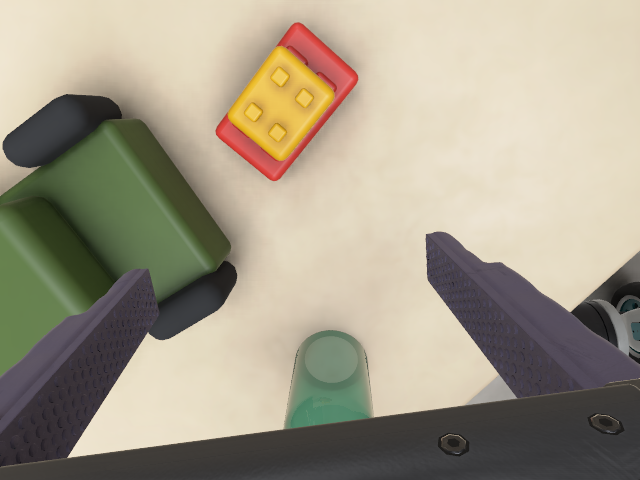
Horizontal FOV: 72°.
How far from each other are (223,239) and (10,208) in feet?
0.472

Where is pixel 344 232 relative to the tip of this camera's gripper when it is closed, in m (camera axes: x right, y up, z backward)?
(0.034, 0.022, -0.161)

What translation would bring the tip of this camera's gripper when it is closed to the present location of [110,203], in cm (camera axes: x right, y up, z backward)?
(-13.3, 4.2, -10.0)

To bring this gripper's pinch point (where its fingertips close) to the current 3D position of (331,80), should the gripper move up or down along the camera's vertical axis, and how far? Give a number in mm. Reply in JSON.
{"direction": "up", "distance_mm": 128}

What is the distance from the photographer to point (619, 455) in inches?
2.46

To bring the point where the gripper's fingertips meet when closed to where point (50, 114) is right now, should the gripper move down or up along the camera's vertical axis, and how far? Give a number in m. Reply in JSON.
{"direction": "up", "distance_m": 0.093}

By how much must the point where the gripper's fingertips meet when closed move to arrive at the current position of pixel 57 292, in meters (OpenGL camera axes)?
(-0.151, -0.017, -0.067)

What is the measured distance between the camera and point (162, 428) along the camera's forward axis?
17.07 inches

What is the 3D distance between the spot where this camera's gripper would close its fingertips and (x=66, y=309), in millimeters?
164

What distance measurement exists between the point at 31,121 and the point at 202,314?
6.39 inches

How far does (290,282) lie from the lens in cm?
38.3

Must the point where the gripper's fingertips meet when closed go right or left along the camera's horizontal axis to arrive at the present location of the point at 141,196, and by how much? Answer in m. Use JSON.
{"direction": "left", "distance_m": 0.111}

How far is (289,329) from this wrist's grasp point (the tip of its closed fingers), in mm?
201

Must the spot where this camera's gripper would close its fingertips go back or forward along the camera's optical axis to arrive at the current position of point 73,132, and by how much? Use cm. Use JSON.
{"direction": "forward", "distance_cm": 6.9}

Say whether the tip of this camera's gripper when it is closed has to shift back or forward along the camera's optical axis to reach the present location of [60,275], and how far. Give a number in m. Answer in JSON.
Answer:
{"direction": "forward", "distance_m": 0.068}

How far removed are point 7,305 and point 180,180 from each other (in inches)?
5.58

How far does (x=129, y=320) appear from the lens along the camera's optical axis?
0.174 metres

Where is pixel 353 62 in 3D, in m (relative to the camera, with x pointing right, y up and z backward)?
(0.025, 0.134, -0.330)

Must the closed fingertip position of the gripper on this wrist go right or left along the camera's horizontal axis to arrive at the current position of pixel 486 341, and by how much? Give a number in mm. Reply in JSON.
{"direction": "right", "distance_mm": 69}

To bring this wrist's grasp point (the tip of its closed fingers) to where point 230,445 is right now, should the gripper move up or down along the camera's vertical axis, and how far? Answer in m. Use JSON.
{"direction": "down", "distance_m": 0.018}
